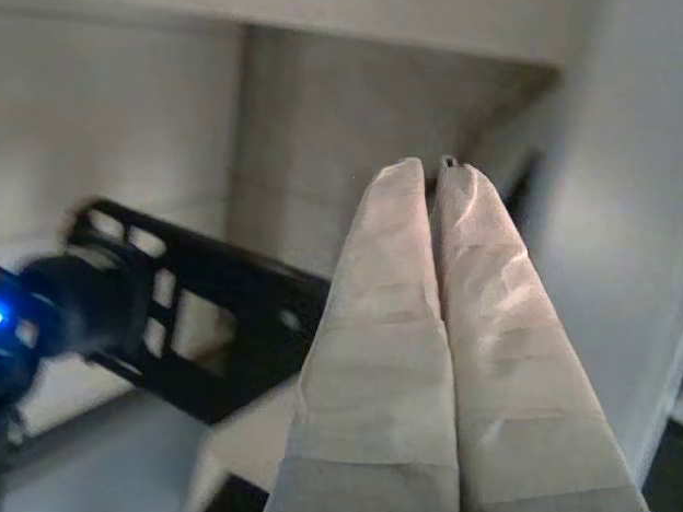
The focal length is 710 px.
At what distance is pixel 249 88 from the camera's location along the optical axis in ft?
5.060

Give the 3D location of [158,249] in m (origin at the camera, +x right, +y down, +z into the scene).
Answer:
(-0.167, -0.006, 0.648)

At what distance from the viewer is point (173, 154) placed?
1.429 meters

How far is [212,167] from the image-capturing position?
1.542 m

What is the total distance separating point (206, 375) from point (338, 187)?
895mm

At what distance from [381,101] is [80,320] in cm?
93.1

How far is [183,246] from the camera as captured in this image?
0.629 metres

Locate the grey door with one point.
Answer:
(673, 103)

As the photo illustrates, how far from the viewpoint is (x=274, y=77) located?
1.505m

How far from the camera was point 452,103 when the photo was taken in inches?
52.15

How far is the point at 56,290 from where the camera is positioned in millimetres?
577

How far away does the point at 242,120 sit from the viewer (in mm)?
1573

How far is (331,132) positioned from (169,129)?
328mm

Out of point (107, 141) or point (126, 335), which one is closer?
point (126, 335)

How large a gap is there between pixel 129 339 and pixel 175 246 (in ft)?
0.320

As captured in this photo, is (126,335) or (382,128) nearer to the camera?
(126,335)

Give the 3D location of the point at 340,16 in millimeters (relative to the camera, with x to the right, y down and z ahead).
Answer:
(0, -150, 436)
